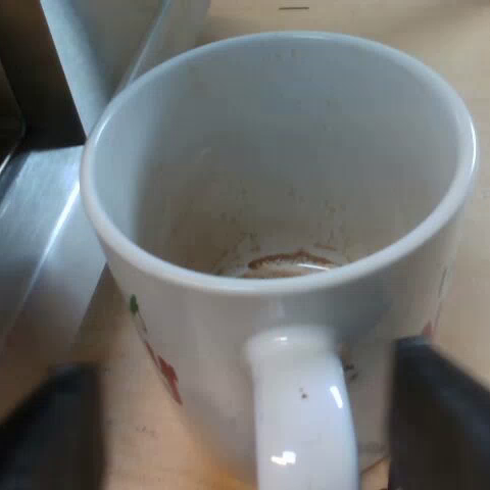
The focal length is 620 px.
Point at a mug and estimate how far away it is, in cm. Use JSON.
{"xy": [279, 184], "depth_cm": 18.7}
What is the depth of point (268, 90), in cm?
16.4
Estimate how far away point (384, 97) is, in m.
0.153
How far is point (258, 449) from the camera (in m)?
0.108
